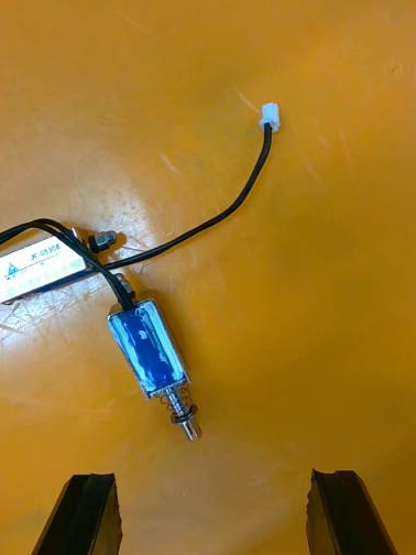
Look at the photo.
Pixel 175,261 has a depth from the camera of 0.15m.
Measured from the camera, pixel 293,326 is 0.15m away.
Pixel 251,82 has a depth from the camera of 0.14m.
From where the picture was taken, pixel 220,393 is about 0.15m away.
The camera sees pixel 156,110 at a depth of 0.14m.
